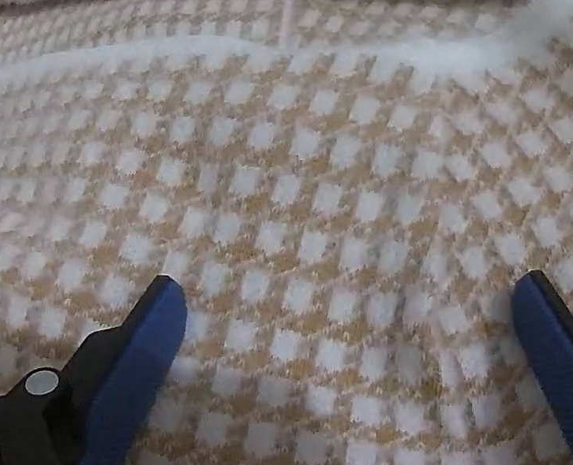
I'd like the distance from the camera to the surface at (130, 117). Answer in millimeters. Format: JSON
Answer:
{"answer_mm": 144}
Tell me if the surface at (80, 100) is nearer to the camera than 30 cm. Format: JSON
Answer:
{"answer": true}
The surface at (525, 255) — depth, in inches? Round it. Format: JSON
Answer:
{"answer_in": 5}
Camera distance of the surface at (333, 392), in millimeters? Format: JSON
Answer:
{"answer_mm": 110}
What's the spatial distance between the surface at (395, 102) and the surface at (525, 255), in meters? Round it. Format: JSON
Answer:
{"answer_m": 0.06}
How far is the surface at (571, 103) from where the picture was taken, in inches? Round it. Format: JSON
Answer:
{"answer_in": 5}
